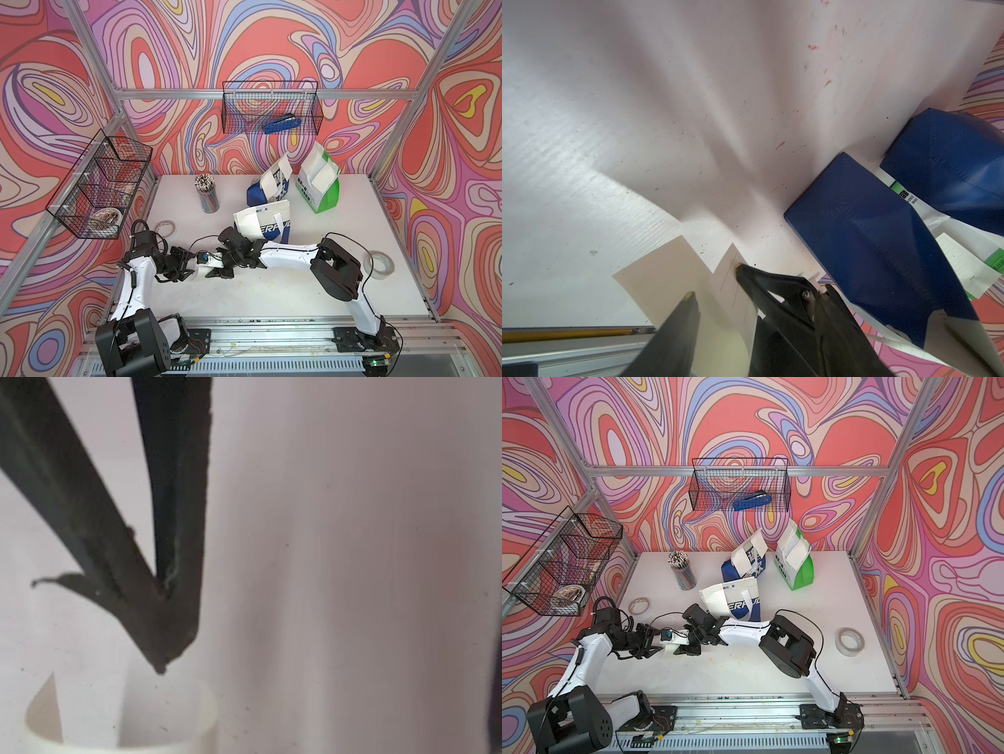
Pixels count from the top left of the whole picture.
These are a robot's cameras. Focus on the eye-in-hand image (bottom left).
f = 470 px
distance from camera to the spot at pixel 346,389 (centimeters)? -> Roughly 31.3 centimeters.
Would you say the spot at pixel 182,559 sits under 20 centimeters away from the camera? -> Yes.
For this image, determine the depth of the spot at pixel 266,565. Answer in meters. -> About 0.228 meters.
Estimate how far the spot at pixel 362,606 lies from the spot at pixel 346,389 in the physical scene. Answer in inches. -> Roughly 5.5 inches.
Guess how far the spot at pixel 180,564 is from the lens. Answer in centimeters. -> Maybe 10.3 centimeters.
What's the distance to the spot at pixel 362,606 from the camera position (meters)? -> 0.230 meters, roughly.
